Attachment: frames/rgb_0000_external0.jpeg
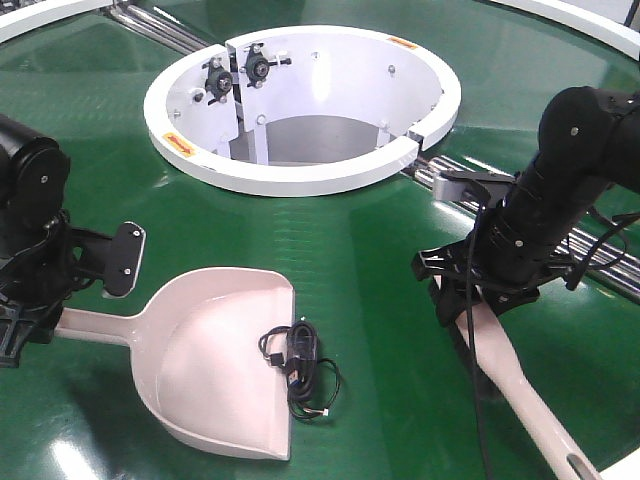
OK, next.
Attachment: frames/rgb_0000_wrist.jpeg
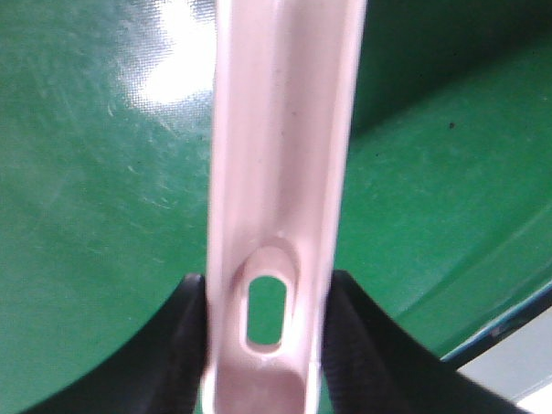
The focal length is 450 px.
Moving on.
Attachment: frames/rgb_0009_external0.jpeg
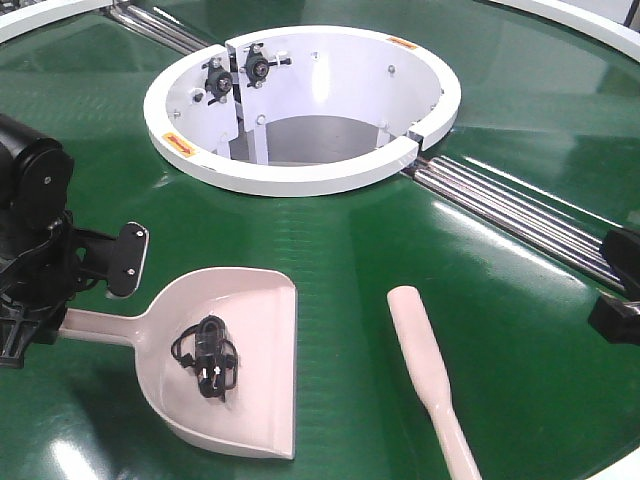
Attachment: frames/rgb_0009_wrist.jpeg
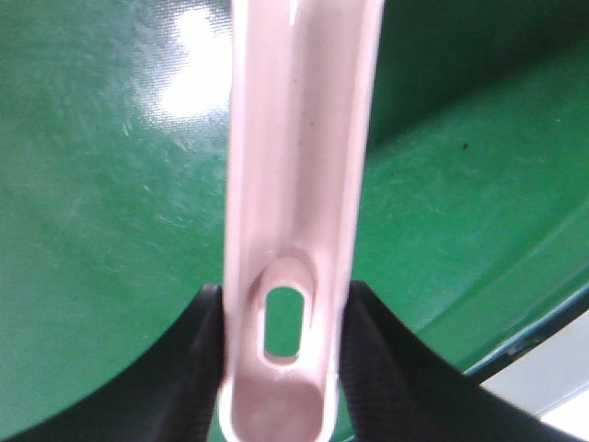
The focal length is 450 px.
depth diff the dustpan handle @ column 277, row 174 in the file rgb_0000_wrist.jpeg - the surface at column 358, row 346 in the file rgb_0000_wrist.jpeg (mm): 32
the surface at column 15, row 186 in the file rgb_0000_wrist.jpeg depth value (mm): 217
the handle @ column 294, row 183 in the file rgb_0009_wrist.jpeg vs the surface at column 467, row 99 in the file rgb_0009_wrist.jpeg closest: handle @ column 294, row 183 in the file rgb_0009_wrist.jpeg
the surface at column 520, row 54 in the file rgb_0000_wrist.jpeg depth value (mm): 160
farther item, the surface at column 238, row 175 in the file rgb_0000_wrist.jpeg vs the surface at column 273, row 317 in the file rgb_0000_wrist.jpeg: surface at column 273, row 317 in the file rgb_0000_wrist.jpeg
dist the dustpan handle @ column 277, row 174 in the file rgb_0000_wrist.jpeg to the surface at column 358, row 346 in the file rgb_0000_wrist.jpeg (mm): 50
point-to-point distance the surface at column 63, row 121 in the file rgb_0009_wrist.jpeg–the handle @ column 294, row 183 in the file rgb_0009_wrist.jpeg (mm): 127
